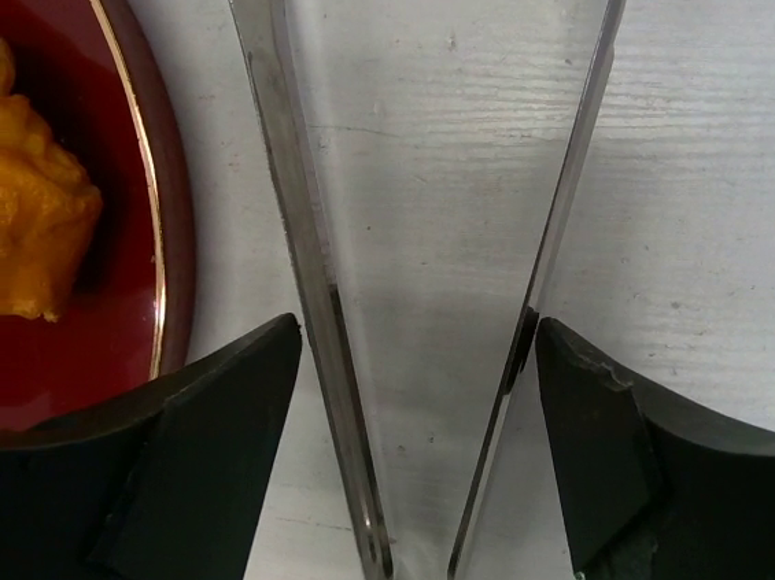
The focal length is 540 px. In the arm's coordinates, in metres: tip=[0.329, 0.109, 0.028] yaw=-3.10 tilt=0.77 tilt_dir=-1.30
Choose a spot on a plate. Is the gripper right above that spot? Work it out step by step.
Plate: at (89, 77)
Where the gripper would land: (429, 319)
Offset right in the picture ≈ -0.107 m
Offset up in the picture ≈ 0.074 m
Picture right, in the arm's axes = (cos(yaw), sin(yaw)) = (cos(-3.10), sin(-3.10)) = (-0.999, -0.042)
Picture up, in the arm's axes = (-sin(yaw), cos(yaw)) = (0.042, -0.999)
Move = offset right * picture right + offset up * picture up = -0.107 * (-0.999, -0.042) + 0.074 * (0.042, -0.999) = (0.110, -0.069) m
Goal = tip + move = (0.329, 0.109) + (0.110, -0.069) = (0.439, 0.040) m
Distance to move = sqrt(0.110^2 + (-0.069)^2) = 0.130 m
Lined up (within 0.02 m)? 0.130 >= 0.02, so no
